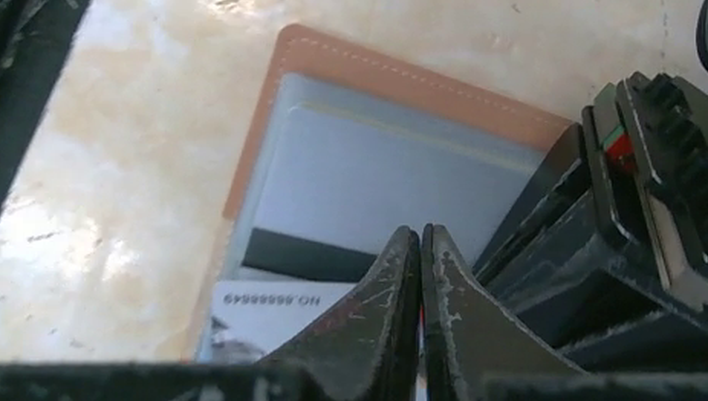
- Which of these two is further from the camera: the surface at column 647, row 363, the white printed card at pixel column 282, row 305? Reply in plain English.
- The white printed card at pixel column 282, row 305, it's more distant.
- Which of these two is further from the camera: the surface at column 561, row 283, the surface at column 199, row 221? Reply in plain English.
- The surface at column 199, row 221, it's more distant.
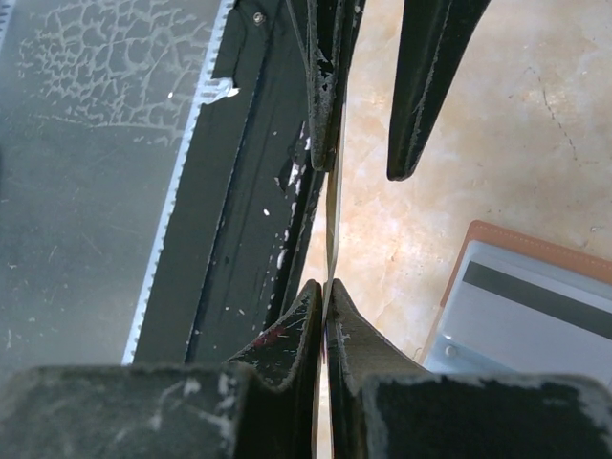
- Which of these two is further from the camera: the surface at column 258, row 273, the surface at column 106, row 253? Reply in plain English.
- The surface at column 106, row 253, it's more distant.
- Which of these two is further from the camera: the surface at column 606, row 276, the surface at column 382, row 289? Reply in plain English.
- The surface at column 382, row 289, it's more distant.
